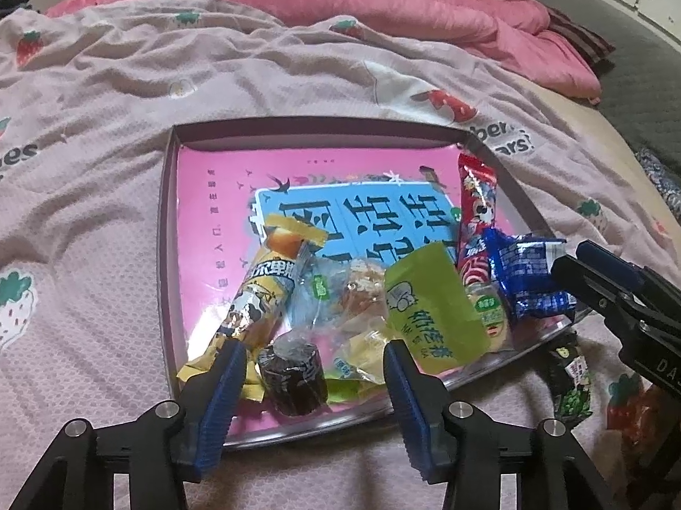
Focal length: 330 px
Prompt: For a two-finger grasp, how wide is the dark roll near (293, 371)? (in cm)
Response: Just about 2.7 centimetres.

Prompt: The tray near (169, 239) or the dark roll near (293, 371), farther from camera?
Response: The tray, I'd say.

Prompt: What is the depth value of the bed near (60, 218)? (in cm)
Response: That's 17.8 centimetres.

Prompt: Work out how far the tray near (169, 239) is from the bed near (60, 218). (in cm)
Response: 9.8 centimetres

